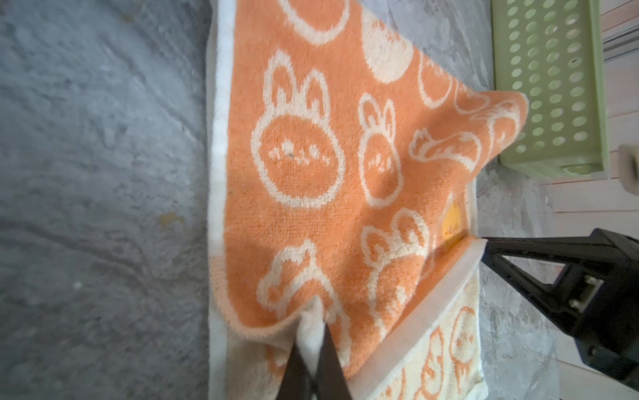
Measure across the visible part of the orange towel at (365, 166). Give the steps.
Physical size ≈ 19.4 cm
Edges: (350, 376), (376, 18)
Apparent size = √((376 − 350)² + (376 − 18)²) = 359 px
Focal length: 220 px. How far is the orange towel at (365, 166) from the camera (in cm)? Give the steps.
Distance from the camera = focal length × physical size ÷ apparent size = 220 × 19.4 ÷ 359 = 11.9 cm
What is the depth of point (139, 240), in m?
0.076
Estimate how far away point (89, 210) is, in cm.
6.9
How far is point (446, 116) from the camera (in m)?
0.187
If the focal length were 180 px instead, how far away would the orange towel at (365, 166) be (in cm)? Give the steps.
Distance from the camera = focal length × physical size ÷ apparent size = 180 × 19.4 ÷ 359 = 9.7 cm
